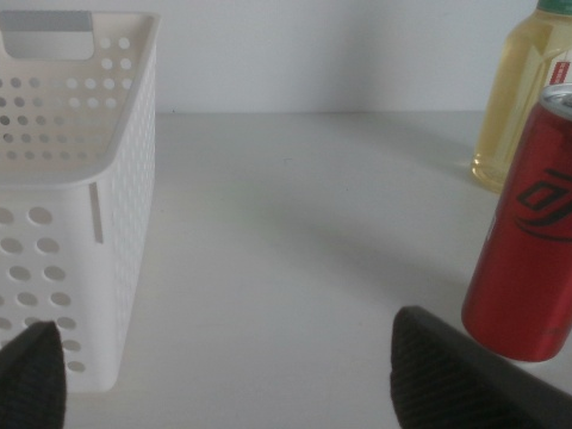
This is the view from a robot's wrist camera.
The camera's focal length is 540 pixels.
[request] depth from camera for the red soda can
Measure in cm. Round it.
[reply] 27 cm or so.
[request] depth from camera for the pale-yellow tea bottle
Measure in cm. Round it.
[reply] 41 cm or so.
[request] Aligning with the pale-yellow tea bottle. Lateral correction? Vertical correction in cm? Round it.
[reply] Just 25 cm right and 5 cm up.
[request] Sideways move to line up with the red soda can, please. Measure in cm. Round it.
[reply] It comes to 16 cm right.
